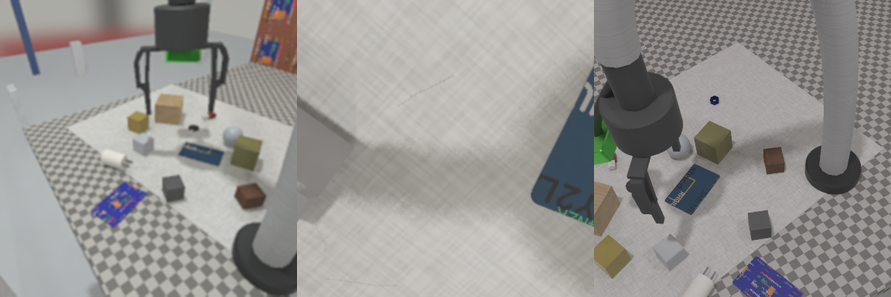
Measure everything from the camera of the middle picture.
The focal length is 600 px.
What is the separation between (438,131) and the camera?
6.91 inches

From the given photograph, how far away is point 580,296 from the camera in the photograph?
0.192 metres

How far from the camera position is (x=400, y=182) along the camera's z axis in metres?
0.184

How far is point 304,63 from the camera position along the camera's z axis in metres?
0.173

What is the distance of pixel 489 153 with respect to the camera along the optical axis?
0.578 ft

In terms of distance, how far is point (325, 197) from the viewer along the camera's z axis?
190 mm
